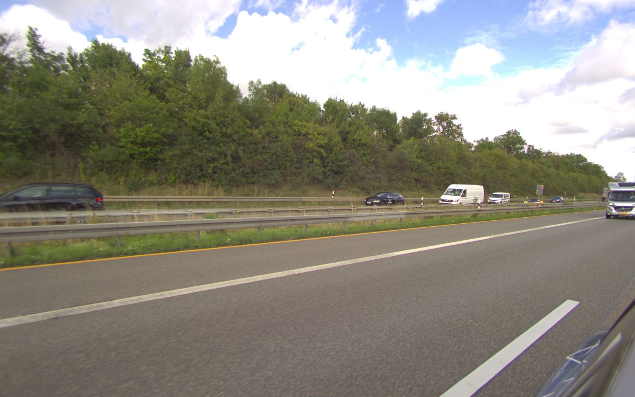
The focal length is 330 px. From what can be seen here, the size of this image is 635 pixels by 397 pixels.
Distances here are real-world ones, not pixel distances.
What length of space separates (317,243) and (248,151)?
69.8ft

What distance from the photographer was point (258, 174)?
2997cm

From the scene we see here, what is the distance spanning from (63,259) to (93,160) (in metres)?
17.7

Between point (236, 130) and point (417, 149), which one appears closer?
point (236, 130)

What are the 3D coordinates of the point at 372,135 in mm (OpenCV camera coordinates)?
(7939, -7730, 44240)

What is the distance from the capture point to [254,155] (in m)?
30.3

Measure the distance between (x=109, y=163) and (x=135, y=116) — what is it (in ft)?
13.2

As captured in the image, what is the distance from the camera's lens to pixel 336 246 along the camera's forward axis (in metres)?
9.22

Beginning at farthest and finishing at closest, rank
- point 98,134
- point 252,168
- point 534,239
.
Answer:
point 252,168 → point 98,134 → point 534,239

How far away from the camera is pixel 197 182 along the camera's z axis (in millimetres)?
25601

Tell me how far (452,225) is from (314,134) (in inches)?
852

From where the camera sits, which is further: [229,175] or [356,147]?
[356,147]

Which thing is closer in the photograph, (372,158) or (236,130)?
(236,130)

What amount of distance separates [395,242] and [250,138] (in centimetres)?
2245

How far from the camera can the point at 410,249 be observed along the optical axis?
8.90m

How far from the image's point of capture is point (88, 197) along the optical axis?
13.0m

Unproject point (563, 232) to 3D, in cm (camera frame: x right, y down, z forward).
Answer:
(1039, 150, 1364)

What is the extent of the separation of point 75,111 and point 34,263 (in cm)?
1954

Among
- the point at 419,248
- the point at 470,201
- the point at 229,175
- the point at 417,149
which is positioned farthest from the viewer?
the point at 417,149

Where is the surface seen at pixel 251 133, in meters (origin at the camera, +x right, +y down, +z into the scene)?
(-6.33, -6.03, 33.64)

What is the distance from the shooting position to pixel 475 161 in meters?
59.7

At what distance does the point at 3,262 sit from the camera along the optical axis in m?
6.46

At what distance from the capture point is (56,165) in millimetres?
20847
